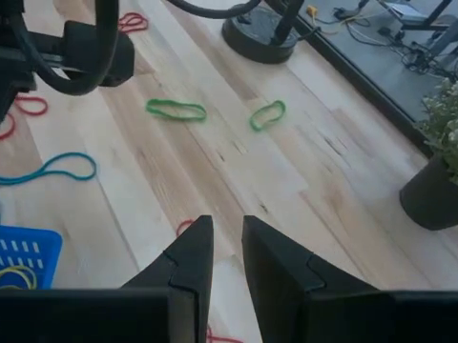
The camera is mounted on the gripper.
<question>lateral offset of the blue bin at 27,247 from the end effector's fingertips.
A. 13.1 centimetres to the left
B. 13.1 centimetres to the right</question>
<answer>A</answer>
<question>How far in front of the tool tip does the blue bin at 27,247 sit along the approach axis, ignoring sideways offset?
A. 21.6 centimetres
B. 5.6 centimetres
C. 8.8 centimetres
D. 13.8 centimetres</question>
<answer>C</answer>
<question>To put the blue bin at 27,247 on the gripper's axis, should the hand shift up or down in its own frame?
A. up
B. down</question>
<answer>B</answer>
